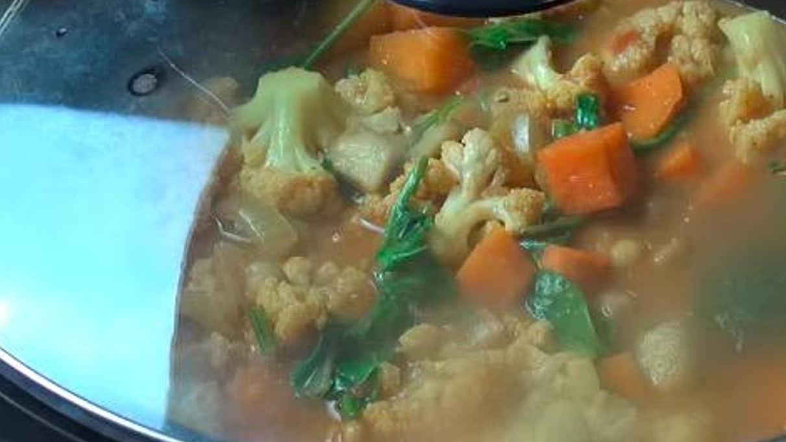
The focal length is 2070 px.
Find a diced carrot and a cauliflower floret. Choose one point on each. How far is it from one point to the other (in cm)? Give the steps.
Diced carrot: pixel (424, 59), depth ≈ 67.5 cm
Cauliflower floret: pixel (446, 397), depth ≈ 57.8 cm
Offset across the image ≈ 10.0 cm
Depth offset = 67.5 - 57.8 = 9.7 cm
Straight-line distance = √(offset across the image² + depth offset²) = √(10.0² + 9.7²) = 13.9 cm
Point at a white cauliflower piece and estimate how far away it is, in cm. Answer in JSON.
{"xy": [782, 99], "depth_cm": 66.5}
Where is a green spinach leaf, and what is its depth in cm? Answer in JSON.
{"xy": [511, 37], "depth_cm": 68.1}
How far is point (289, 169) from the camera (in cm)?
64.3
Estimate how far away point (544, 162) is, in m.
0.643
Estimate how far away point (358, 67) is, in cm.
68.4
